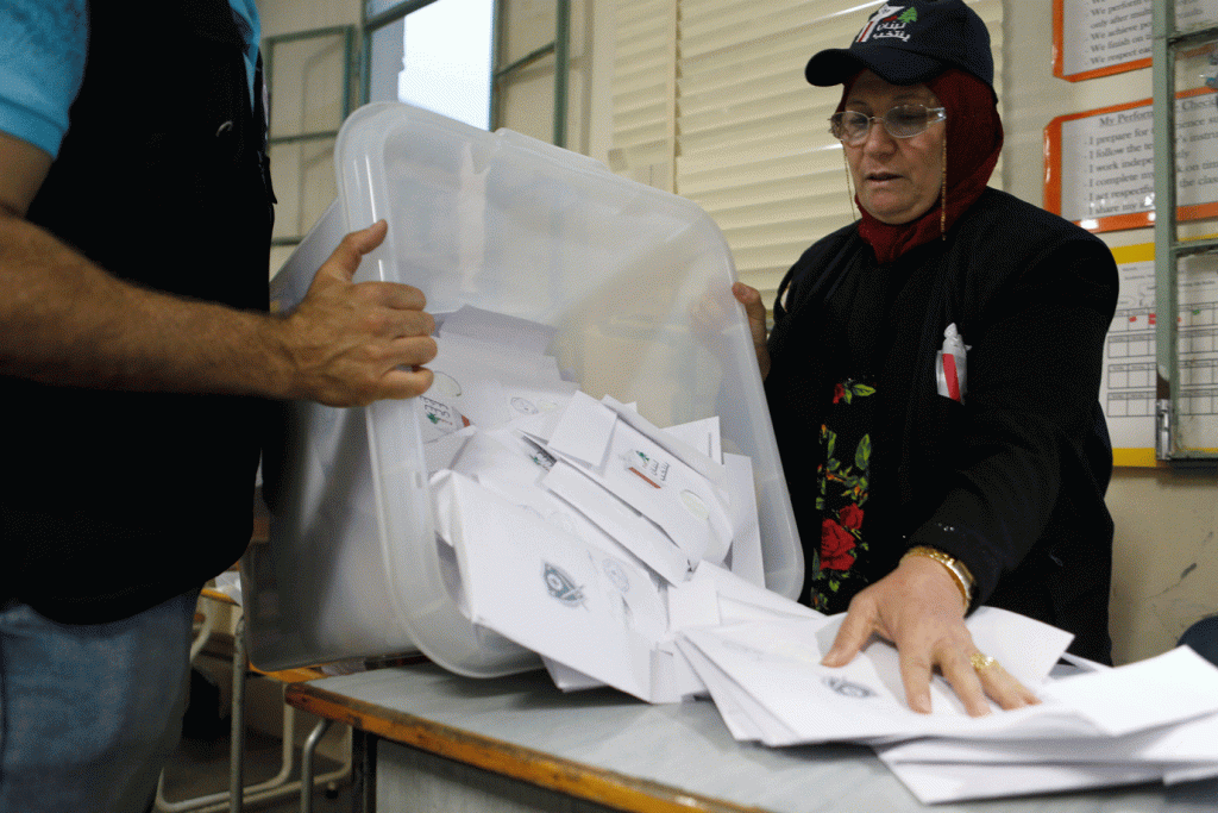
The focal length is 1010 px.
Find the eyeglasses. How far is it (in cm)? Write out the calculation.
Pixel: (891, 120)
Endpoints: (829, 130), (947, 114)
Size in the image = sqrt((947 - 829)**2 + (130 - 114)**2) = 119 px
Actual size ~ 14.8 cm
Depth = focal length * actual size / size in the image = 1010 * 14.8 / 119 = 125.6 cm
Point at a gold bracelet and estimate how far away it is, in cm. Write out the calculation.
Pixel: (952, 567)
Endpoints: (916, 545), (972, 591)
Size in the image = sqrt((972 - 916)**2 + (591 - 545)**2) = 72 px
Actual size ~ 6.2 cm
Depth = focal length * actual size / size in the image = 1010 * 6.2 / 72 = 87.0 cm
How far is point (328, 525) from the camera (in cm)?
90.7
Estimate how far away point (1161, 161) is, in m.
1.61
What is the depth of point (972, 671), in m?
0.75
